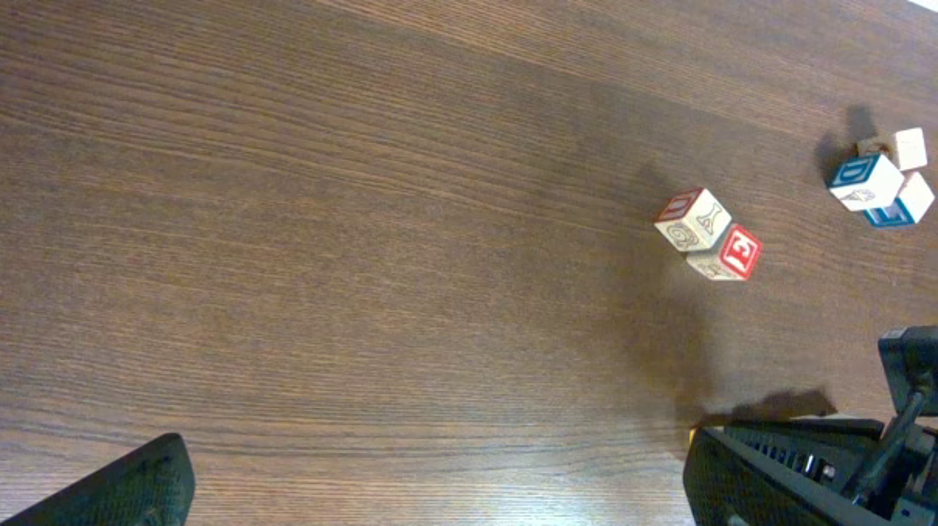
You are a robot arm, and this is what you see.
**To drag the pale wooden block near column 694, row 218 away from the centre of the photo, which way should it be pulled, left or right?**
right

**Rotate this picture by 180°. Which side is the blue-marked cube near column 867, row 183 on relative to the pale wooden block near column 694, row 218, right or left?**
left

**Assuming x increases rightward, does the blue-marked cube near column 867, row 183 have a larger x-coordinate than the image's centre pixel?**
yes

